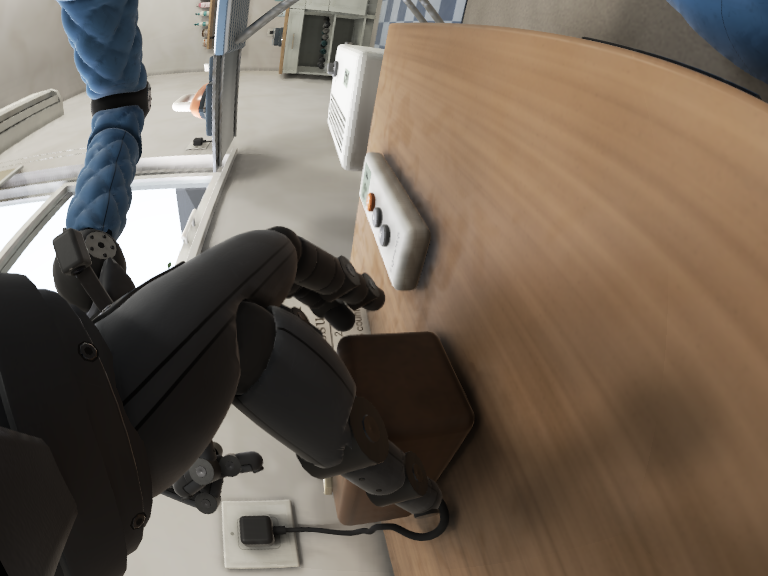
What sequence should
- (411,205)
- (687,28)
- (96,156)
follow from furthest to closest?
(687,28) → (96,156) → (411,205)

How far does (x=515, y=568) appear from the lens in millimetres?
123

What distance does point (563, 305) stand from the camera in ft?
0.374

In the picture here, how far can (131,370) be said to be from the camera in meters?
0.051

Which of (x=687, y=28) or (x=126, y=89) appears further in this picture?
(x=687, y=28)

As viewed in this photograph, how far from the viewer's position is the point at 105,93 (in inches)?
12.13

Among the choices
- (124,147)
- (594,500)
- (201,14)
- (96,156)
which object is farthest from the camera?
(201,14)

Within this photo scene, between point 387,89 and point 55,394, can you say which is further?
point 387,89

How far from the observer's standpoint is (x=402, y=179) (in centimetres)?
27.6

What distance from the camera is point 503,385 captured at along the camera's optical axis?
14.9 cm

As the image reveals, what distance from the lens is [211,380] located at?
64 mm

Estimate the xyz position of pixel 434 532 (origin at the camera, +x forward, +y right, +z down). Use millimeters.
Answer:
(185, 31, 149)

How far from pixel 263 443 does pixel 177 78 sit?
3.495 m

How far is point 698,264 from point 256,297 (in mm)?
114

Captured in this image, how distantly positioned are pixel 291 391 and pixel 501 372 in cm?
10.1

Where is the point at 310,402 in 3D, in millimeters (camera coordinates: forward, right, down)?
(87, -19, 29)

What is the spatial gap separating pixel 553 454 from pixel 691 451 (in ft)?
0.191

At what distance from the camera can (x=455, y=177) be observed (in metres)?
0.190

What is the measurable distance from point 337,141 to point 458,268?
1.715ft

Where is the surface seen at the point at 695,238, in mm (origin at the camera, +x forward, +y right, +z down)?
(64, 76, -12)

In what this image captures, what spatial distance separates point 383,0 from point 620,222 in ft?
10.441

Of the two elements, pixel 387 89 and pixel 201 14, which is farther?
pixel 201 14

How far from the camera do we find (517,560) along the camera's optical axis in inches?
4.85
